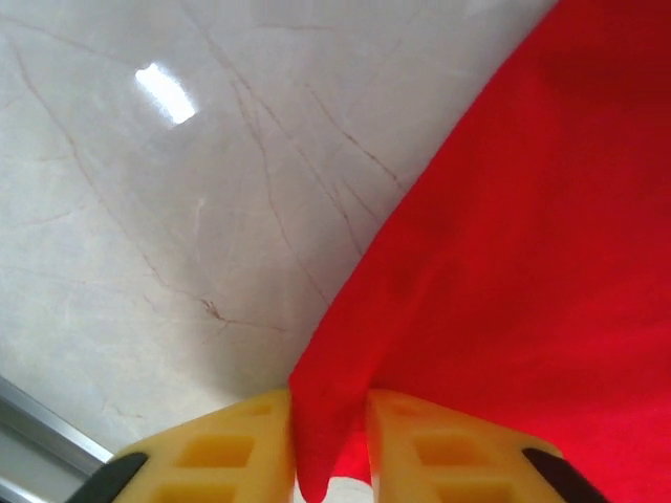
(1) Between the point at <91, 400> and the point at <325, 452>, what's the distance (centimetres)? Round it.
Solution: approx. 6 cm
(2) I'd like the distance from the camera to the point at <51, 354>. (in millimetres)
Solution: approx. 88 mm
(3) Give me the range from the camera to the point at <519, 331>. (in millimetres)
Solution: approx. 76 mm
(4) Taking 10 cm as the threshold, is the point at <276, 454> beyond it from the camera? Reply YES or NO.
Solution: NO
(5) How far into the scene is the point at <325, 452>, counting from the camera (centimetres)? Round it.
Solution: approx. 9 cm
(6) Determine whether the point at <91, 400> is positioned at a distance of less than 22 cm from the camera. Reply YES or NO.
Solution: YES
